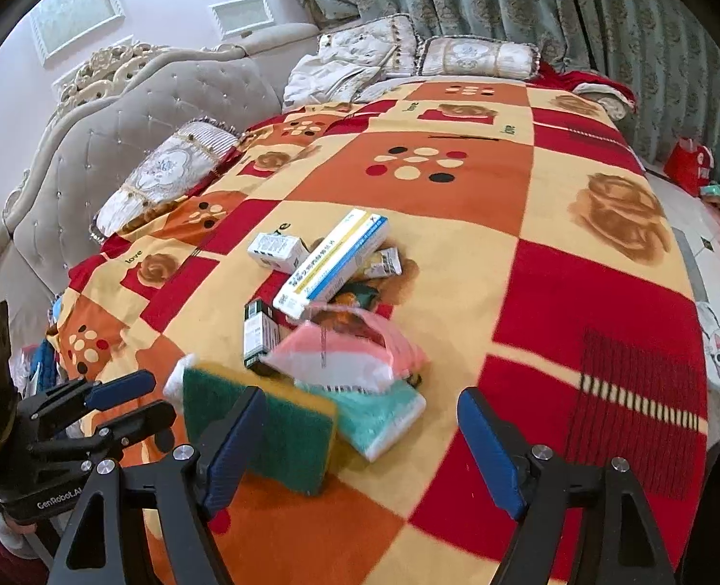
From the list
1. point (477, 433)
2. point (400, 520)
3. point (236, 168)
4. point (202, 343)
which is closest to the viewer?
point (477, 433)

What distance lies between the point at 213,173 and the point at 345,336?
1.00 metres

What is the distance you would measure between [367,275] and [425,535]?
0.22m

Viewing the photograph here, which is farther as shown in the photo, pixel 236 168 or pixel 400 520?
pixel 236 168

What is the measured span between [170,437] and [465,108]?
77.4cm

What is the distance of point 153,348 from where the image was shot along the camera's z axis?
0.30 meters

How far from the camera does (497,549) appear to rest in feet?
0.37

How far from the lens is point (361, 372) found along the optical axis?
16.6cm

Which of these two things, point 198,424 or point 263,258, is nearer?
point 198,424

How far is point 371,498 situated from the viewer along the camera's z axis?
151 millimetres

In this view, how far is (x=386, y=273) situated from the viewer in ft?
0.90

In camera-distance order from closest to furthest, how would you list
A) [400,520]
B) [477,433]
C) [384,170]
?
[477,433], [400,520], [384,170]

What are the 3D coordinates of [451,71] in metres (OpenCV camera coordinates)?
(0.470, -1.154, 1.183)

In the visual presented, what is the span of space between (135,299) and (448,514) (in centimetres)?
74.8

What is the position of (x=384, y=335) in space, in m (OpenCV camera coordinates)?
(0.013, 0.024, 0.163)

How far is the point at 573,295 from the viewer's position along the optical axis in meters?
0.21

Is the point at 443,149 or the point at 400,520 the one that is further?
the point at 443,149

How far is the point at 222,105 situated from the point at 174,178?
0.55 m

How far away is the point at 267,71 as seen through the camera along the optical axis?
51.14 inches

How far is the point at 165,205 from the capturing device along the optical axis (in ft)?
2.56

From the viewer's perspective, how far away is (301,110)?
1166 millimetres

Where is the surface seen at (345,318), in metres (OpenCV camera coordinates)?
(-0.009, 0.015, 0.175)

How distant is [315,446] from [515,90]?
0.97 m
